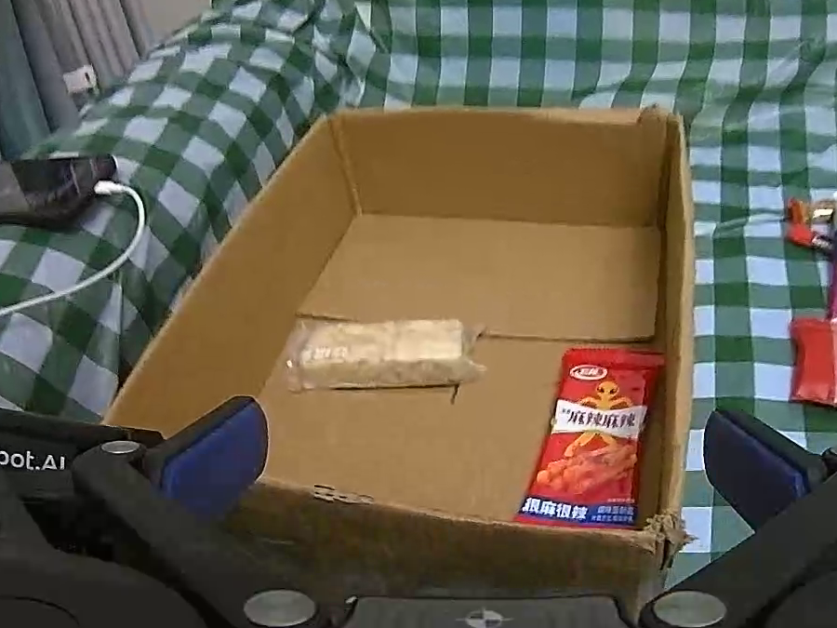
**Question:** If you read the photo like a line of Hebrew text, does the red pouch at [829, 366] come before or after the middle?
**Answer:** Before.

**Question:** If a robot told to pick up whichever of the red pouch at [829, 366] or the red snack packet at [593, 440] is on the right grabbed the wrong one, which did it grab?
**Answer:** The red snack packet.

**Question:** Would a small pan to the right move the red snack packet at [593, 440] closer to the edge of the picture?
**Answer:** No.

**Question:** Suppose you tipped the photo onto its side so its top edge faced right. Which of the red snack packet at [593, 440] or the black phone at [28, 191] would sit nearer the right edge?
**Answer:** The black phone.

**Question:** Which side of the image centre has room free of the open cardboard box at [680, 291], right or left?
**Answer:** Left.

